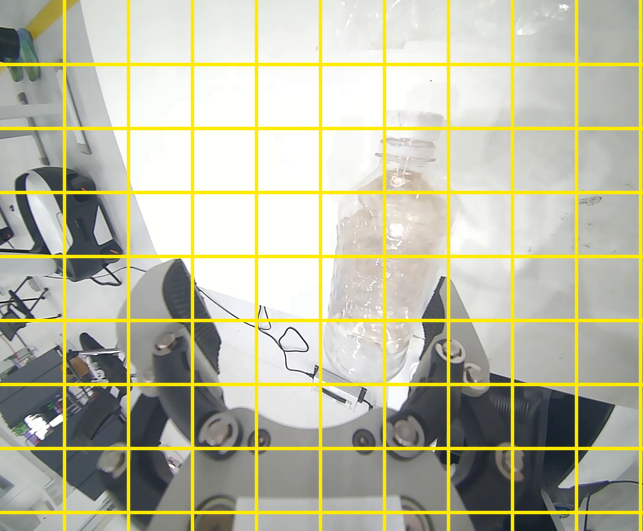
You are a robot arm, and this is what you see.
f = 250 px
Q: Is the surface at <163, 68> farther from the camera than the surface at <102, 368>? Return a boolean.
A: False
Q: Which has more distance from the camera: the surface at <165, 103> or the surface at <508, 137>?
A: surface at <165, 103>
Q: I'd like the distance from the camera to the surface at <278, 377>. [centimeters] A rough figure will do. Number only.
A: 146
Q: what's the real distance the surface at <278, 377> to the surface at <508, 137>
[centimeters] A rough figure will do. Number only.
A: 156
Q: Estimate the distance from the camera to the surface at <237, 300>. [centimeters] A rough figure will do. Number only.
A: 130
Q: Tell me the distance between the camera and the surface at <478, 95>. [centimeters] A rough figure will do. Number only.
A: 13
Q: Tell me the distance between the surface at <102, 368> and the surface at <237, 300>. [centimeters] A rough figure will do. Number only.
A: 116
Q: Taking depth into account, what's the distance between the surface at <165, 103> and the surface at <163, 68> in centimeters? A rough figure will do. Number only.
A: 3
